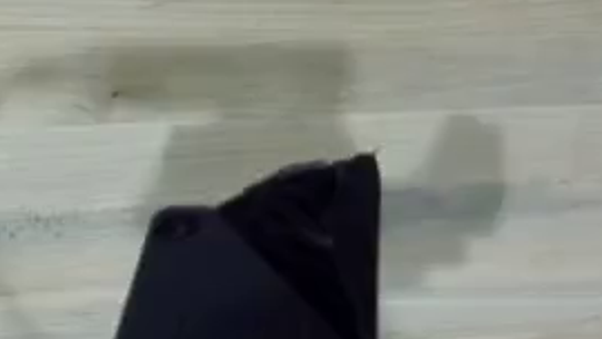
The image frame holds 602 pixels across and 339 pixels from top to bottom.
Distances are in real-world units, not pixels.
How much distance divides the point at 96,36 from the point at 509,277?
28.0 cm

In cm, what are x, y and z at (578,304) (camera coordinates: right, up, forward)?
(17.4, -8.4, 50.0)

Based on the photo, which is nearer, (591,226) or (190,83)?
(190,83)

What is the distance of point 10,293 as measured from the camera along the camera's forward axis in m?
0.463

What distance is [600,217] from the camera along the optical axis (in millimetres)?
498

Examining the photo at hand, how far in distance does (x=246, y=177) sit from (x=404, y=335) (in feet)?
0.440

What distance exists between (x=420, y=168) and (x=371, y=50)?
76 millimetres

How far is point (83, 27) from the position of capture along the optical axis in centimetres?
45.6

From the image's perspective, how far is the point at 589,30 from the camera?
48.7 centimetres

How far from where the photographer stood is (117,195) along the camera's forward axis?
46.5cm

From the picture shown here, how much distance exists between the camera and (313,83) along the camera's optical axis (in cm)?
47.2

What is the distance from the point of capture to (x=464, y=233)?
48.9 centimetres

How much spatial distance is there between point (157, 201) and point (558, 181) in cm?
24.1

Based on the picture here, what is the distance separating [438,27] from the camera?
0.477m

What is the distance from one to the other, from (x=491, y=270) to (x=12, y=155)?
0.283 meters

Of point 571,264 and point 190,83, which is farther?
point 571,264

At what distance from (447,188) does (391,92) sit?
2.65 inches

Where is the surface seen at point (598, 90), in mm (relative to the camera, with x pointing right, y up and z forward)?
(187, 49, 491)

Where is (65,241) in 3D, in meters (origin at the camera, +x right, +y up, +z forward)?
(-0.127, -0.039, 0.464)

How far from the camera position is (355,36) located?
0.472m
